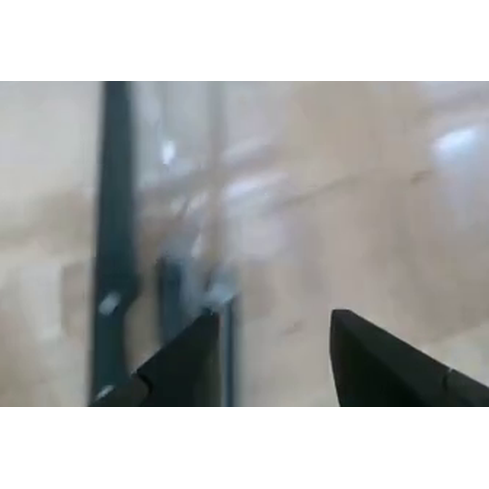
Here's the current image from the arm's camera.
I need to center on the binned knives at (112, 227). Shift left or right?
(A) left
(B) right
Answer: A
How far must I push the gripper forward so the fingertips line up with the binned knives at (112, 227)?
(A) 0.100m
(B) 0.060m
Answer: A
